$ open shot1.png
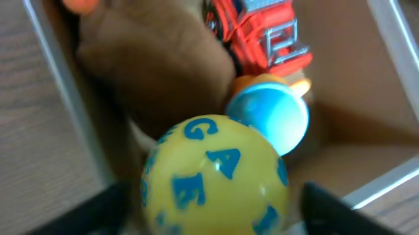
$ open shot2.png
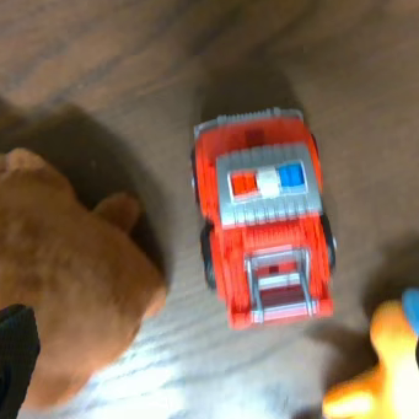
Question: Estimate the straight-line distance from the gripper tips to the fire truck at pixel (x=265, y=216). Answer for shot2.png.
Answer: About 66 mm.

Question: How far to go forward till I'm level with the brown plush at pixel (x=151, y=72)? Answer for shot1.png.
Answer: About 43 mm.

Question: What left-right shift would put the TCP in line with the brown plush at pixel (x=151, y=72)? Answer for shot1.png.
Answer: 31 mm left.

